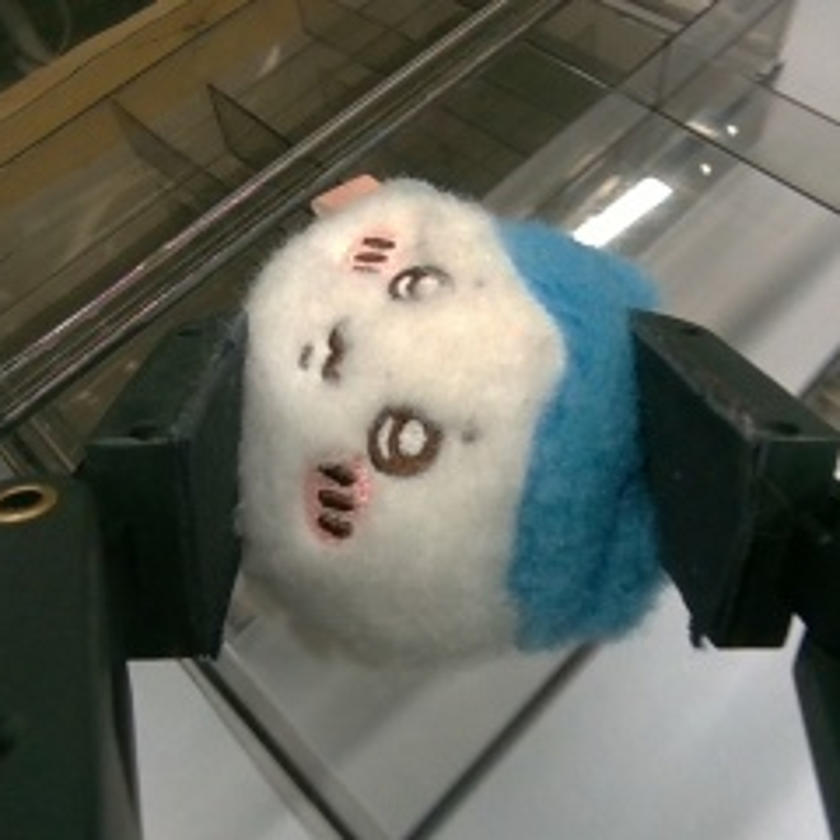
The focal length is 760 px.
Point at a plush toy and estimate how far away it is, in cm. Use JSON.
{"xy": [446, 516], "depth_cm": 8.8}
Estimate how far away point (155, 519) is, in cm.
7.6
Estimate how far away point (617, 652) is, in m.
0.181
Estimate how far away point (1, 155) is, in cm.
20.9
